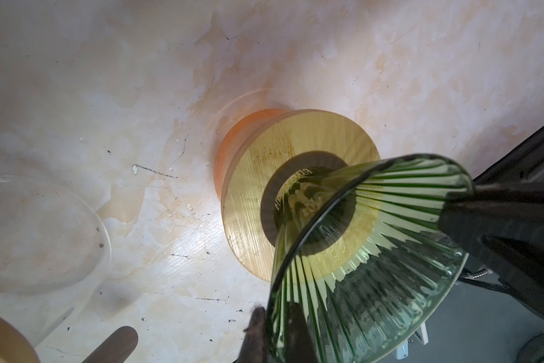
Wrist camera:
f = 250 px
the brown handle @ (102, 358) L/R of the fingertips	left
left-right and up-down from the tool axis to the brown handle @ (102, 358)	left: 12 centimetres, down: 10 centimetres
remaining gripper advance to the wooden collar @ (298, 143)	6 centimetres
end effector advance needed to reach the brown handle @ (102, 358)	4 centimetres
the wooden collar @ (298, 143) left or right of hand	right
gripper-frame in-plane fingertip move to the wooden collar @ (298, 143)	right: 1 centimetre, then up: 5 centimetres
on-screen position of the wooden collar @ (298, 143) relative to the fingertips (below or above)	above
